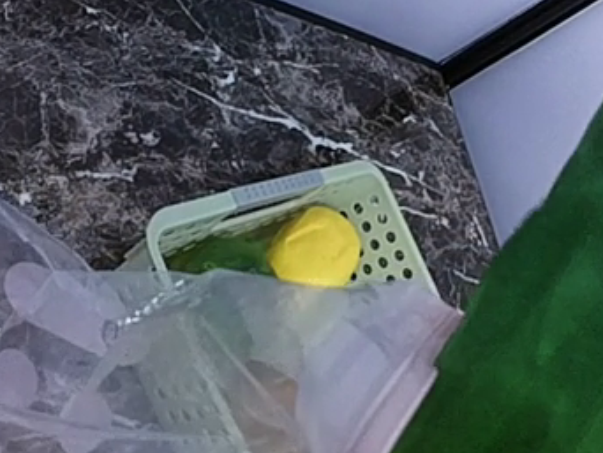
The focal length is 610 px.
depth from camera for the spot at pixel (x=388, y=51)
[inches]
Roughly 28.2 in.
Looking at this photo, what's the depth of the spot at pixel (x=302, y=117)? [inches]
Roughly 21.2 in.
Let me know the depth of the spot at pixel (x=253, y=39). [inches]
Roughly 20.8 in.
What depth would a depth sensor at the camera report for the spot at pixel (x=413, y=76)? [inches]
Roughly 28.1 in.
For the spot at pixel (x=208, y=233) and the spot at pixel (x=445, y=193), whose distance to the camera is larger?
The spot at pixel (x=445, y=193).
Let me check the distance from the spot at pixel (x=302, y=117) to the spot at pixel (x=253, y=39). [inches]
Roughly 3.3 in.
camera to the spot at pixel (x=526, y=163) distance pls
[inches]
Roughly 29.7 in.
